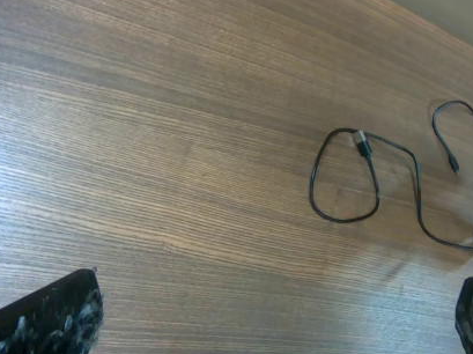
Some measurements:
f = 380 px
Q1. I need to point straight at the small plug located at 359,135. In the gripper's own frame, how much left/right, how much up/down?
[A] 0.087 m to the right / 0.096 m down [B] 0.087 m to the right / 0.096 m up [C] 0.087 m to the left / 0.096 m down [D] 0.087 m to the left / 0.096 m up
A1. A

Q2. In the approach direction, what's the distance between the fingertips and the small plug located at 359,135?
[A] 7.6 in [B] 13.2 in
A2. B

